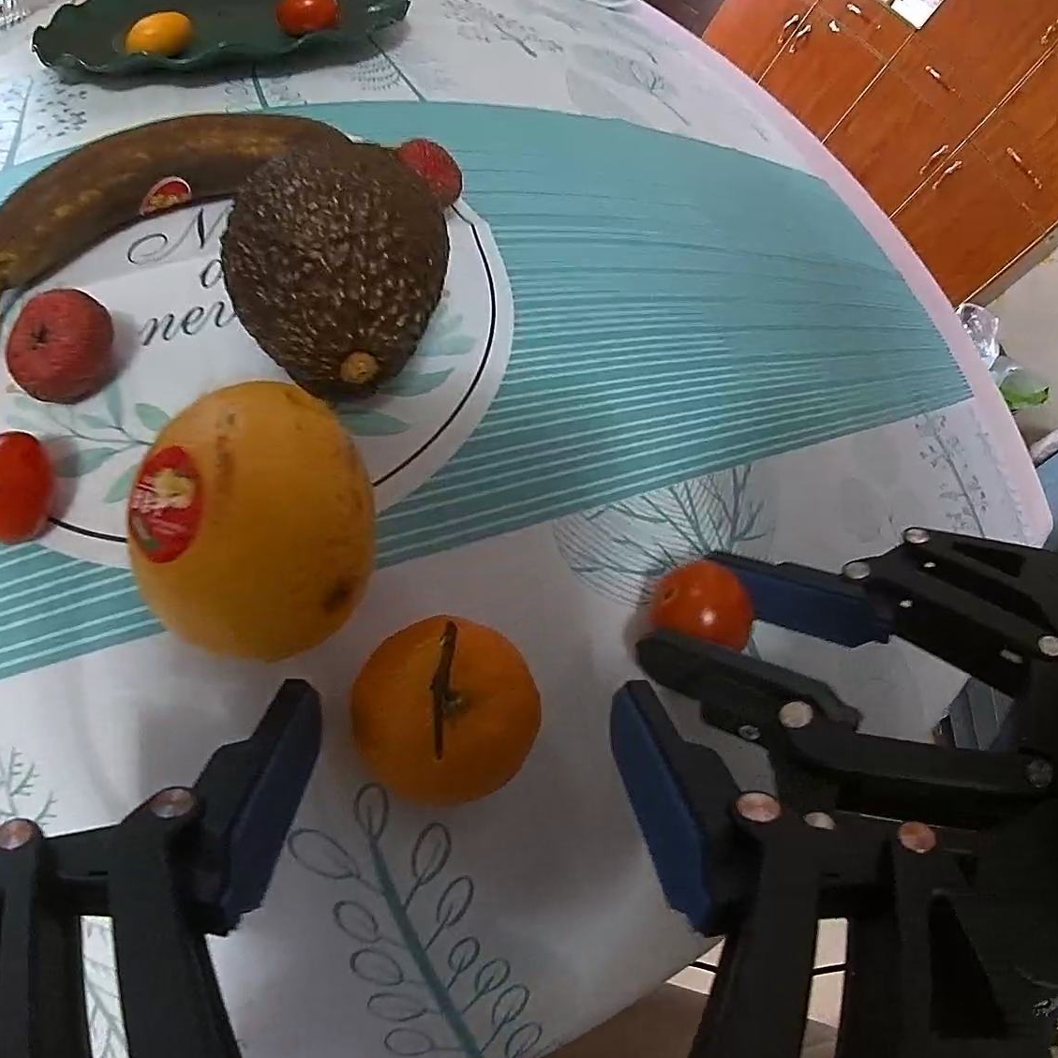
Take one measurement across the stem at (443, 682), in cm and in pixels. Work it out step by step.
True span ≈ 2.5 cm
Endpoints: (441, 757), (445, 625)
Span in the image = √((445 - 441)² + (757 - 625)²) = 132 px
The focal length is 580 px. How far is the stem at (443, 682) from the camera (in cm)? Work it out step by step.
Depth = focal length × true span / span in the image = 580 × 2.5 / 132 = 11.0 cm
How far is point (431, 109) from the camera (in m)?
0.227
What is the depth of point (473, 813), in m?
0.130
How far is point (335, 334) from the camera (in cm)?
12.4
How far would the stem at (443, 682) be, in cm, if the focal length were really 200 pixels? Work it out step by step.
Depth = focal length × true span / span in the image = 200 × 2.5 / 132 = 3.8 cm
